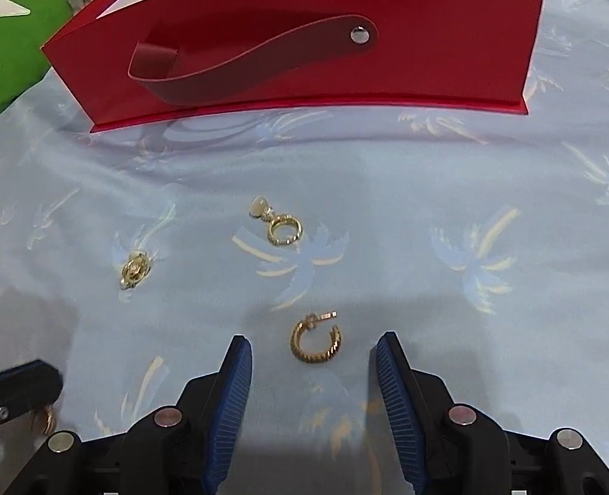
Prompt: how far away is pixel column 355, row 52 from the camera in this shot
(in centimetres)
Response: It's 18.0cm away.

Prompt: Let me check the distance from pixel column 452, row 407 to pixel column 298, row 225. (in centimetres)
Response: 10.7cm or so.

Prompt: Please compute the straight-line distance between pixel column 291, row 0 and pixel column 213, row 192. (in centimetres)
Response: approx 10.9cm

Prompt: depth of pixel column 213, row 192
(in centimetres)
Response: That's 18.9cm.

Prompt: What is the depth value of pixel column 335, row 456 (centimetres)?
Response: That's 10.8cm.

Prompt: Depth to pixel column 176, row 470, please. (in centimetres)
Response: Pixel column 176, row 470 sits about 6.5cm away.

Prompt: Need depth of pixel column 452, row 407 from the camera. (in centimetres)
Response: Roughly 7.8cm from the viewpoint.

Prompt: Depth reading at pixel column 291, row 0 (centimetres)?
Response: 15.9cm from the camera.

